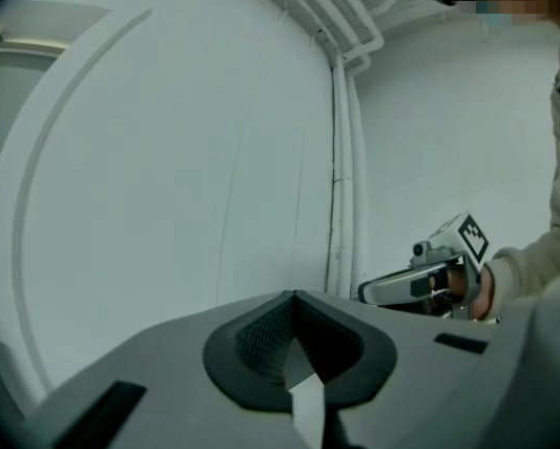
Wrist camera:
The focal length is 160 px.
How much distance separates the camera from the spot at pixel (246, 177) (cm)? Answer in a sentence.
The spot at pixel (246, 177) sits 43.5 centimeters from the camera.

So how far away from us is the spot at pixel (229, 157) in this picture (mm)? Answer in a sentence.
The estimated depth of the spot at pixel (229, 157) from the camera is 400 millimeters.

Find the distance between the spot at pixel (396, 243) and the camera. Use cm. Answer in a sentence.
The camera sees the spot at pixel (396, 243) at a depth of 75.6 centimeters.

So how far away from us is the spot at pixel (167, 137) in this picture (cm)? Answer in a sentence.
The spot at pixel (167, 137) lies at roughly 29.1 centimeters from the camera.

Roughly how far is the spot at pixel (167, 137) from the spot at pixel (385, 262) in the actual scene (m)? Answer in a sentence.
A string stretched from the spot at pixel (167, 137) to the spot at pixel (385, 262) would measure 1.058 meters.

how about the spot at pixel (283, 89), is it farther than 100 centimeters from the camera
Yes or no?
No

